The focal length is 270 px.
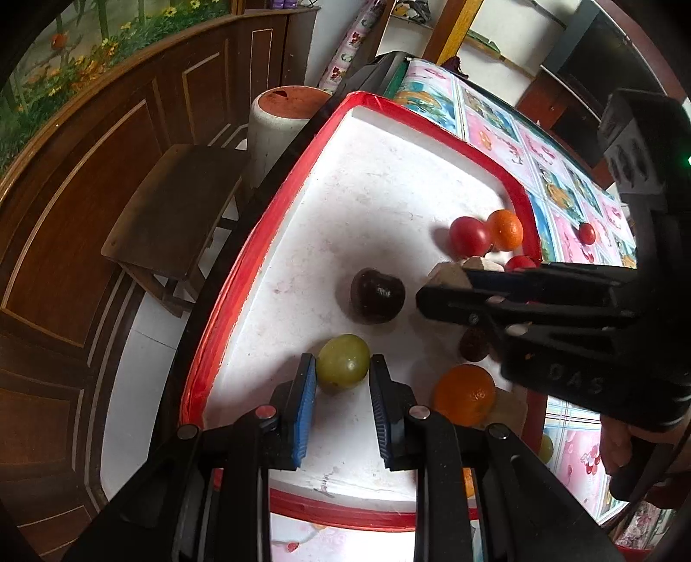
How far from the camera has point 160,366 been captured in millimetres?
746

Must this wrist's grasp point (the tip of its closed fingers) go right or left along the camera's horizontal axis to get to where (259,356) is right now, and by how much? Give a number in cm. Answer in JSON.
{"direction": "left", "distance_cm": 4.1}

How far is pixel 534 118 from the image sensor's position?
1042mm

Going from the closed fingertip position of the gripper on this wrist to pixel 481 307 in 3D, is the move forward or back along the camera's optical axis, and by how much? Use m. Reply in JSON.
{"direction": "back", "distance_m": 0.028}

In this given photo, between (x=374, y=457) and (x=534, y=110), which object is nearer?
(x=374, y=457)

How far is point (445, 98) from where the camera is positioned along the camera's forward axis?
1.025 ft

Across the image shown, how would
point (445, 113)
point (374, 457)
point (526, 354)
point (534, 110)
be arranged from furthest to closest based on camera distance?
point (534, 110) → point (445, 113) → point (374, 457) → point (526, 354)

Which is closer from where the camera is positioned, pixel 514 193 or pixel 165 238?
pixel 514 193

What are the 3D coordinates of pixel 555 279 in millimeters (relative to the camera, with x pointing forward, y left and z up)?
(105, -109, 7)

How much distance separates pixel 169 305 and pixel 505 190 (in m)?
0.89

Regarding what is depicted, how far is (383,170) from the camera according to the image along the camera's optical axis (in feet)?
0.65

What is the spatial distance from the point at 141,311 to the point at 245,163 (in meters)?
0.68

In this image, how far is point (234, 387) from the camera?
0.12 meters

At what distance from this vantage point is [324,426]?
0.12 meters

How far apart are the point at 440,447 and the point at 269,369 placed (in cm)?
9.0

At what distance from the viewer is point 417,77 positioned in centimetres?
32.6

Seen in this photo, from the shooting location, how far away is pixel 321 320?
141 mm

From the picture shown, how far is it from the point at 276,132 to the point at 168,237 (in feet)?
1.23

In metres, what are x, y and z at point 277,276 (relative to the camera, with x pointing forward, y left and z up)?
(0.143, 0.036, 0.009)

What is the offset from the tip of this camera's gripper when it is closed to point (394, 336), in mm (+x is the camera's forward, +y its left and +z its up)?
(18, -30, 10)

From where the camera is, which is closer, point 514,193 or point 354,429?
point 354,429

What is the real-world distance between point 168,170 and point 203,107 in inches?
20.44

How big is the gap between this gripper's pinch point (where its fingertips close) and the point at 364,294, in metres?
0.04

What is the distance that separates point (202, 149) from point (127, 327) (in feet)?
2.23

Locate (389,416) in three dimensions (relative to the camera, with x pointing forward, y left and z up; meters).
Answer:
(0.078, -0.015, -0.040)

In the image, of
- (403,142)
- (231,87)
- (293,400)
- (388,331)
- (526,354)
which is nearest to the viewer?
(526,354)

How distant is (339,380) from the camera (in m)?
0.11
